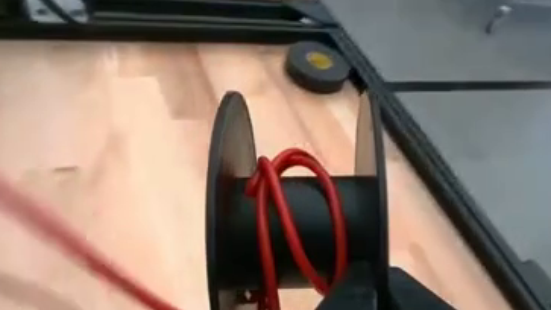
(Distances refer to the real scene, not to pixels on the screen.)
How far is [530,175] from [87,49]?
1.882 meters

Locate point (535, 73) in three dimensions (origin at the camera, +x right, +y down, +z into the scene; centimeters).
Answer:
(143.2, -45.2, 260.3)

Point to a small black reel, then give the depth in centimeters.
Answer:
(305, 233), 12.1 centimeters

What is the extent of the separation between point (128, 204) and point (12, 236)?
0.080 meters

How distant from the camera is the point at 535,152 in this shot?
6.737ft

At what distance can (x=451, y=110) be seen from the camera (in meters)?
2.120

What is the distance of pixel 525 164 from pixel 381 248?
7.011 feet

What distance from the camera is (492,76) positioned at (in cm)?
244.7

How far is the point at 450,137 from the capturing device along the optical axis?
1966 millimetres

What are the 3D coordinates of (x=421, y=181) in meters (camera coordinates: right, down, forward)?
(0.153, 0.028, 0.499)

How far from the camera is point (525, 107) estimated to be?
2.317m

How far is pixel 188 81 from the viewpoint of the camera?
0.526 metres

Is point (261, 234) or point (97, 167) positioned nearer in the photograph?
point (261, 234)

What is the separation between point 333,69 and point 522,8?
3.245m

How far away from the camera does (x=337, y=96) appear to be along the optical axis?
0.575 metres

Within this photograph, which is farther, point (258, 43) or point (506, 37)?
point (506, 37)

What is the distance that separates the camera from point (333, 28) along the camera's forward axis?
64.6 cm

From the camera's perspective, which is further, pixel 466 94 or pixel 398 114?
pixel 466 94
